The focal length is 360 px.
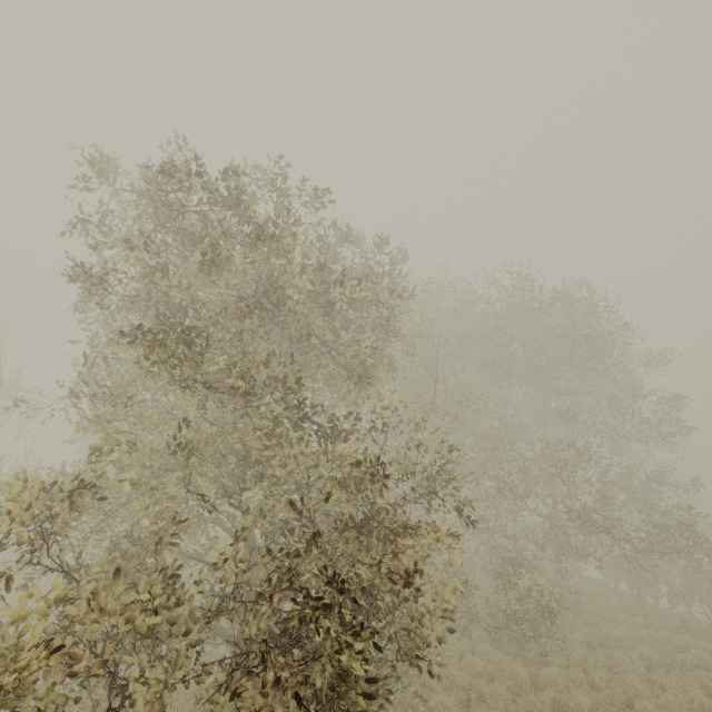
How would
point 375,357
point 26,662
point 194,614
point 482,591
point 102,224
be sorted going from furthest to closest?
point 482,591 → point 375,357 → point 102,224 → point 194,614 → point 26,662

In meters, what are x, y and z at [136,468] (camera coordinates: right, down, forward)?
(-2.74, 1.41, 4.43)

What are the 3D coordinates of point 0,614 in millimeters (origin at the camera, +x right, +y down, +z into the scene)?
(-2763, 2011, 2768)

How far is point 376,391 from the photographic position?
10484mm

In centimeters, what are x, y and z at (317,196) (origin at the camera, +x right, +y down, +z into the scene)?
(-75, -310, 691)

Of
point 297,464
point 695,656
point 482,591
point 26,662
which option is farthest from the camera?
point 482,591

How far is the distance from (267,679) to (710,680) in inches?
585

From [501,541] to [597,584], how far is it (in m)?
6.44

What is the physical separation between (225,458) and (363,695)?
622 centimetres

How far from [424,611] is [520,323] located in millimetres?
15444

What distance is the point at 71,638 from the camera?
3.04 m

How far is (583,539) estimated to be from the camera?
1334cm

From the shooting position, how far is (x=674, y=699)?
9336 millimetres

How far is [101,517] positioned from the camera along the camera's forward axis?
297 inches

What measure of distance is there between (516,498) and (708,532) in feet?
85.1

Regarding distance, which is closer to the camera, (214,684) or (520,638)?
(214,684)

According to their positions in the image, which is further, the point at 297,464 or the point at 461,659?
the point at 461,659

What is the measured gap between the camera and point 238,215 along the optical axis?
220 inches

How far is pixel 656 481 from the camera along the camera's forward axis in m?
16.8

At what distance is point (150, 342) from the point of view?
14.2ft

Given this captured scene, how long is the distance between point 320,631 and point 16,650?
246cm

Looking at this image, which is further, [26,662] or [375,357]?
[375,357]

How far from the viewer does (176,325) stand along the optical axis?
16.3 ft
